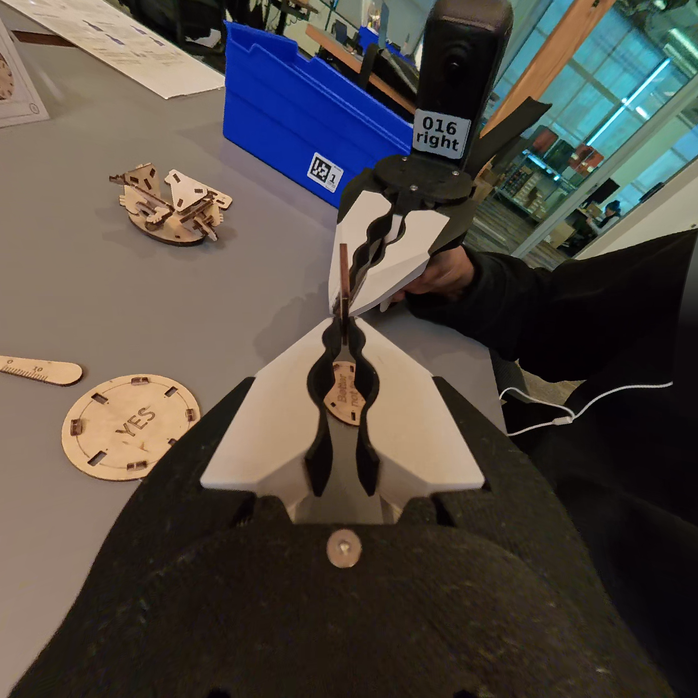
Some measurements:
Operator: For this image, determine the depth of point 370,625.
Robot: about 0.042 m
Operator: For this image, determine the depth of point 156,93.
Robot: about 0.355 m
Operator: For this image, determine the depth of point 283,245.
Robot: about 0.292 m
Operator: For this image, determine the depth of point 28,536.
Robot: about 0.106 m
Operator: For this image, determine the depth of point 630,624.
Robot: about 0.164 m
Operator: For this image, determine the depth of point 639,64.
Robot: about 3.944 m
